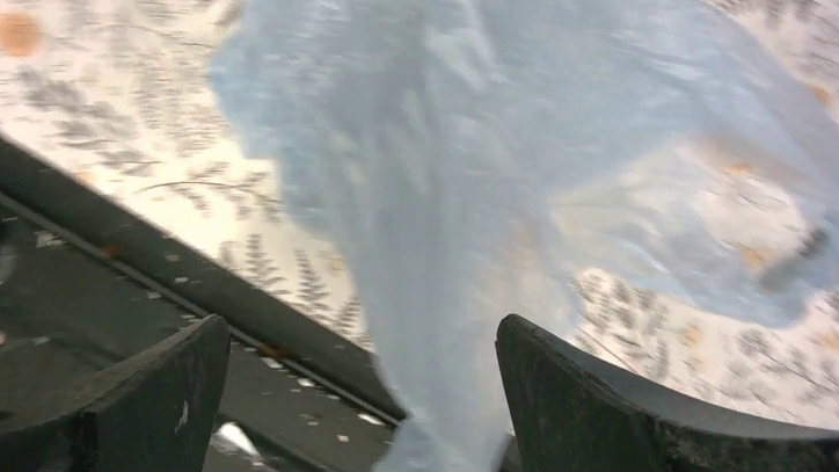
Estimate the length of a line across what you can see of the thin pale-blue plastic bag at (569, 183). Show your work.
Actual size: about 31.5 cm
Edge pixels: (348, 263), (812, 96)
Size in the image = sqrt((812 - 348)^2 + (263 - 96)^2) = 493 px
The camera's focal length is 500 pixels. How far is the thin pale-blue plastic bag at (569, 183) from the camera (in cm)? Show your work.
Distance = focal length * actual size / size in the image = 500 * 31.5 / 493 = 31.9 cm
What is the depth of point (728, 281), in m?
0.32
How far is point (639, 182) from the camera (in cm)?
31.9
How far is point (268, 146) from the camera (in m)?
0.32
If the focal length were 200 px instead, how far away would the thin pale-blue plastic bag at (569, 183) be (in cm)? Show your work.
Distance = focal length * actual size / size in the image = 200 * 31.5 / 493 = 12.8 cm
